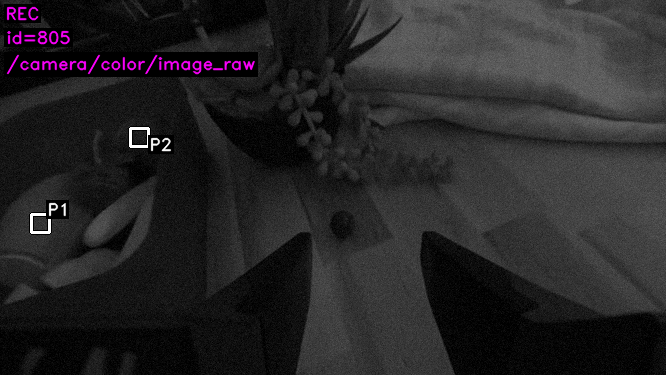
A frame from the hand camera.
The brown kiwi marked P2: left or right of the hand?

left

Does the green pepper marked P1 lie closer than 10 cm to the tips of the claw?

no

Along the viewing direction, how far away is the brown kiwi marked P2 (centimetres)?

22.8 cm

